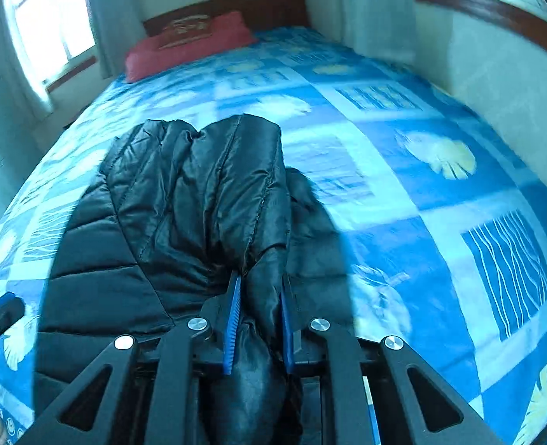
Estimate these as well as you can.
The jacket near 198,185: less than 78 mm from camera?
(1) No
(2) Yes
(1) No

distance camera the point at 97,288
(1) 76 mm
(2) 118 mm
(2) 118 mm

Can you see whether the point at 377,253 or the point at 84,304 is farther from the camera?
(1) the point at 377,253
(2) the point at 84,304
(1) the point at 377,253

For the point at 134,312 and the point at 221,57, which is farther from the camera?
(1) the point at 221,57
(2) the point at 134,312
(1) the point at 221,57

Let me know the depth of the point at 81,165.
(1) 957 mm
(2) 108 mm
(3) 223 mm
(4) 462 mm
(4) 462 mm

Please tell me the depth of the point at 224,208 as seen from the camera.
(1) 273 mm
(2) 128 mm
(2) 128 mm

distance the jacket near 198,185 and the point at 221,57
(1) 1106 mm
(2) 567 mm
(1) 1106 mm

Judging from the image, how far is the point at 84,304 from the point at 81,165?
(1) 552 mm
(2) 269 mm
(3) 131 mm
(1) 552 mm

